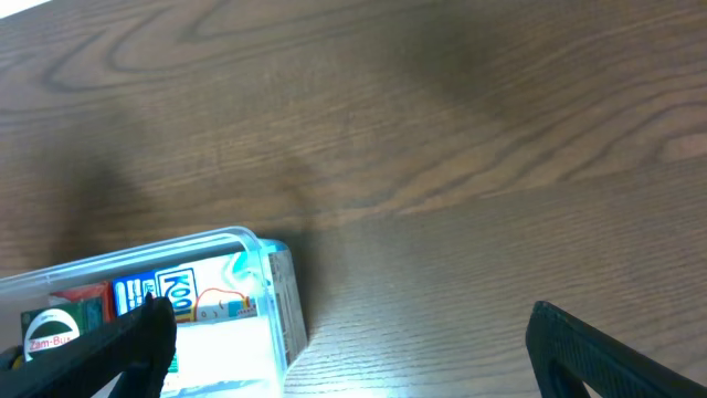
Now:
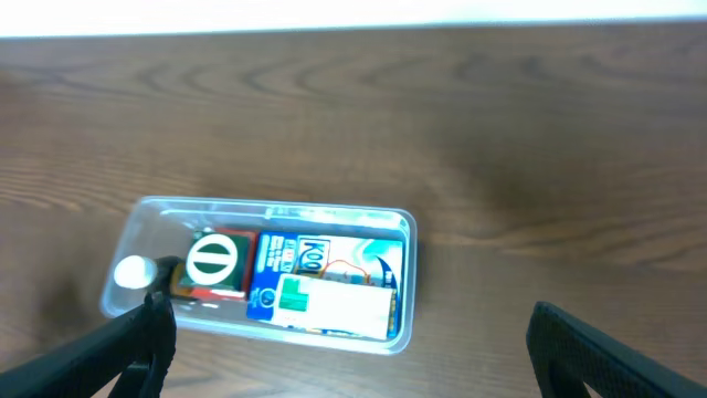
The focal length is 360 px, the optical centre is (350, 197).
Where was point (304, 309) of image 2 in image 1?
[175, 369]
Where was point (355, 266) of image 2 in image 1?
[228, 292]
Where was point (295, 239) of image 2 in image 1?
[153, 278]
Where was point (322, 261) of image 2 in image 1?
[190, 296]
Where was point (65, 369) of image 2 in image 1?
on the gripper
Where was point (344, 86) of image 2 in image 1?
[164, 53]
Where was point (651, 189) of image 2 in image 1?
[560, 77]
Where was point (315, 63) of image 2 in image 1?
[121, 31]
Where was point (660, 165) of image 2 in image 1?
[566, 40]
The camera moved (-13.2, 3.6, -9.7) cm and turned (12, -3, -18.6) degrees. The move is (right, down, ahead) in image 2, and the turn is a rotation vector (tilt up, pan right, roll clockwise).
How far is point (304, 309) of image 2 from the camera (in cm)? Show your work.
Match in image 1: (175, 369)
Lens distortion: small
With the camera's turn undone = (175, 369) rotated by (-12, 3, 18.6) degrees = (118, 393)
Disparity in x = 118 - 304 = -186 px
Pixels from centre = 118 - 350 = -232 px
Depth = (focal length * move right - pixels from centre * move ahead) / disparity = (360 * (-13.2) - (-232) * (-9.7)) / (-186) = (-4752 - 2250.4) / (-186) = -7002.4 / (-186) = 37.6 cm
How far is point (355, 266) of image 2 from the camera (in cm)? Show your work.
Match in image 1: (228, 292)
Lens distortion: small
With the camera's turn undone = (228, 292) rotated by (-12, 3, 18.6) degrees = (203, 330)
Disparity in x = 203 - 355 = -152 px
Pixels from centre = 203 - 350 = -147 px
Depth = (focal length * move right - pixels from centre * move ahead) / disparity = (360 * (-13.2) - (-147) * (-9.7)) / (-152) = (-4752 - 1425.9) / (-152) = -6177.9 / (-152) = 40.6 cm
